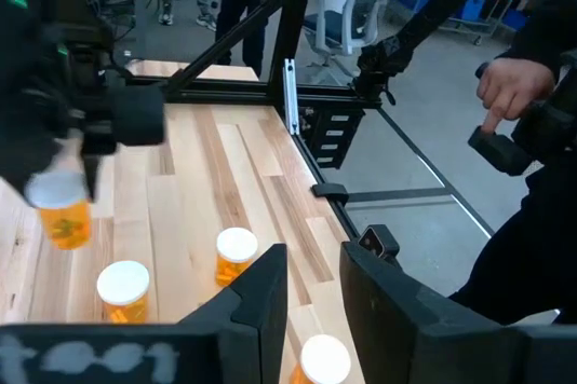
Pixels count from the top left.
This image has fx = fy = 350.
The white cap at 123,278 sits 10.9 in from the gripper's fingertips.
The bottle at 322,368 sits 9.5 in from the gripper's fingertips.
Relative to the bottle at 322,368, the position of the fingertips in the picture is higher.
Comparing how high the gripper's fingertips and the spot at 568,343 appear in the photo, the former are higher.
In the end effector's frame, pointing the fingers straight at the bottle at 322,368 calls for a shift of 0.9 in right and 7.6 in down.
